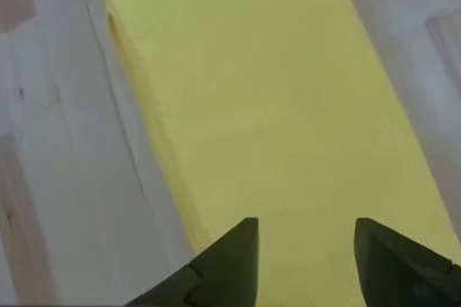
The gap from the gripper tips to the yellow towel at (284, 142) is around 4.5 inches.
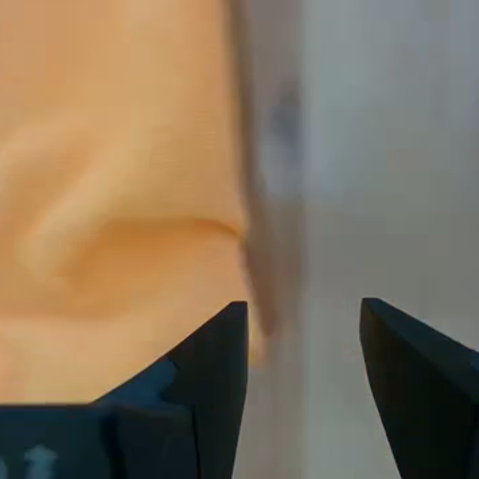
The gap from the gripper tips to the yellow towel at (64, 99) is around 4.9 inches.
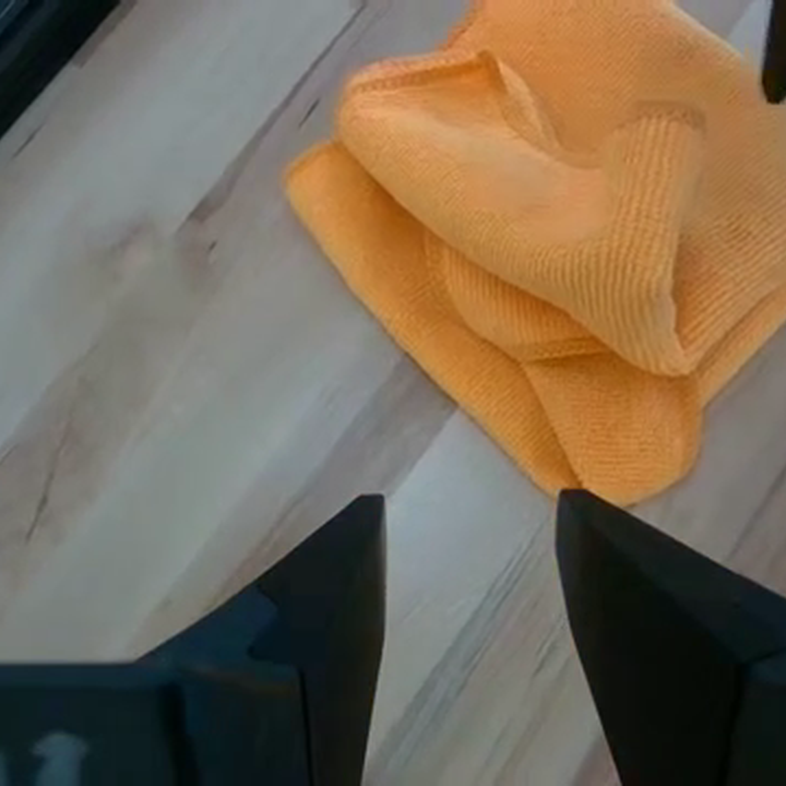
The gap from the gripper tips to the yellow towel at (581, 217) is around 4.9 inches.
